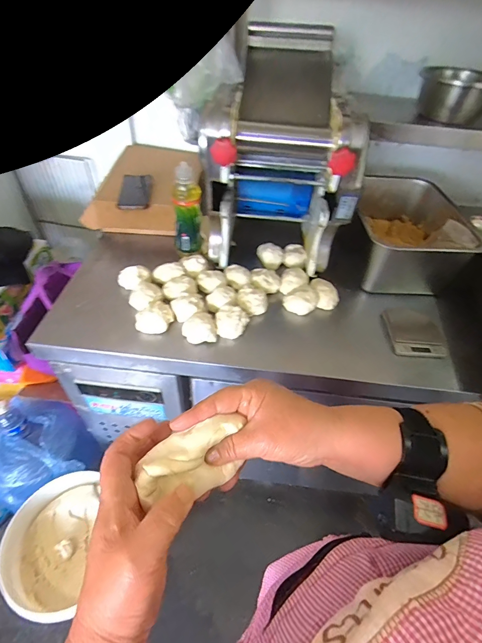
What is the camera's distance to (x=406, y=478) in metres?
0.272

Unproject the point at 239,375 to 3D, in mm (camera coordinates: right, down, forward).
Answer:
(-3, 116, 726)

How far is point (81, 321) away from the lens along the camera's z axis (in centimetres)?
73.5

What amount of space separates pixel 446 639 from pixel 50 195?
5.068 feet

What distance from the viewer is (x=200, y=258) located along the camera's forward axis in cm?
81.4

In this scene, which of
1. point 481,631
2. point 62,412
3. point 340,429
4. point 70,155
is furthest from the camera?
point 70,155

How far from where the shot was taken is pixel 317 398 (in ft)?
2.433

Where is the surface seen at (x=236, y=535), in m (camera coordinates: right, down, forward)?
(-0.016, 0.734, 1.158)

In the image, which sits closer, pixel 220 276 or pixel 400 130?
pixel 220 276

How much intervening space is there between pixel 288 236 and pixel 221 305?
367 millimetres

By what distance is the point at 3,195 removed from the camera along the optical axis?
1296mm

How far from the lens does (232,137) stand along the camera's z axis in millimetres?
608

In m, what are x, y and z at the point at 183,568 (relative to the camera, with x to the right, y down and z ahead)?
(-0.183, 0.787, 1.076)

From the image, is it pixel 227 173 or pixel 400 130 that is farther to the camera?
pixel 400 130

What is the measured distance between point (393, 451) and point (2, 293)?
108.0 centimetres

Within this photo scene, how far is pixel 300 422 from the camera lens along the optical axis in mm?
268

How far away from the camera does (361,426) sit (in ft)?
0.931

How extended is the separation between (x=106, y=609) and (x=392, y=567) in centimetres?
23.4

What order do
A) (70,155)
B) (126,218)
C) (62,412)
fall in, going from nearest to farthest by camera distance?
(126,218), (62,412), (70,155)

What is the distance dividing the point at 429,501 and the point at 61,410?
1.035 m

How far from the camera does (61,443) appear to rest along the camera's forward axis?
97.4cm

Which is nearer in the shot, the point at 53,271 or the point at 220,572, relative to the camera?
the point at 53,271

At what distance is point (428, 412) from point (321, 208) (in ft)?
1.772
